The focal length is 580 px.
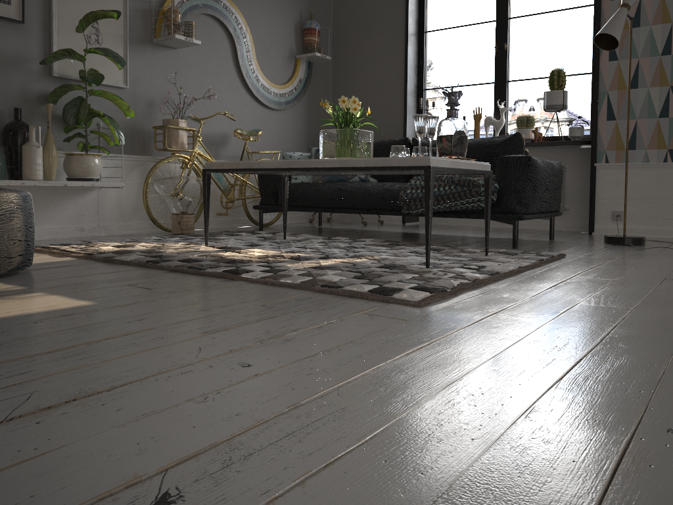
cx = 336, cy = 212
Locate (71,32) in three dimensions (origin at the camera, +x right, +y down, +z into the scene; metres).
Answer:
(-1.81, -1.23, 3.98)

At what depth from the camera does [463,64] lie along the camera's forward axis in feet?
125

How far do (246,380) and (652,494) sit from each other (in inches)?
26.6

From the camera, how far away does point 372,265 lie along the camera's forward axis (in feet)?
8.54

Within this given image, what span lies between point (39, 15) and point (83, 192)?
120 centimetres

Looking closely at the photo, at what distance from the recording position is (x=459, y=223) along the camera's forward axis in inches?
232

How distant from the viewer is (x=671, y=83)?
4541mm

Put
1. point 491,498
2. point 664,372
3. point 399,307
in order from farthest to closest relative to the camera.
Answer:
point 399,307
point 664,372
point 491,498

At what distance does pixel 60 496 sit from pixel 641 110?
4989 mm

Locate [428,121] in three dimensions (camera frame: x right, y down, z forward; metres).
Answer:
(0.47, -0.46, 2.94)

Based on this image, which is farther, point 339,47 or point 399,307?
point 339,47

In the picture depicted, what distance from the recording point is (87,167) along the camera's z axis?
3.81m

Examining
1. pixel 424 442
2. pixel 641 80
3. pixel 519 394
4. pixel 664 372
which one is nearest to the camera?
pixel 424 442

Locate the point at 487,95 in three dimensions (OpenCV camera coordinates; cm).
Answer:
(972, -755, 3730)

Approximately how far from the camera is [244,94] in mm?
5363

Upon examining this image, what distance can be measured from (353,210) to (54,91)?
2175 millimetres

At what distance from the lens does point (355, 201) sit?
13.9 feet

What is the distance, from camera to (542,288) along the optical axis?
84.8 inches

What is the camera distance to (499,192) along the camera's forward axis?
3.69 metres

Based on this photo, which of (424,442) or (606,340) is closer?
(424,442)

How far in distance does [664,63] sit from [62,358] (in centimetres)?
482

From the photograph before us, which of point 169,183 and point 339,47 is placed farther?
point 339,47

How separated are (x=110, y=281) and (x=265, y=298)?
0.71 metres
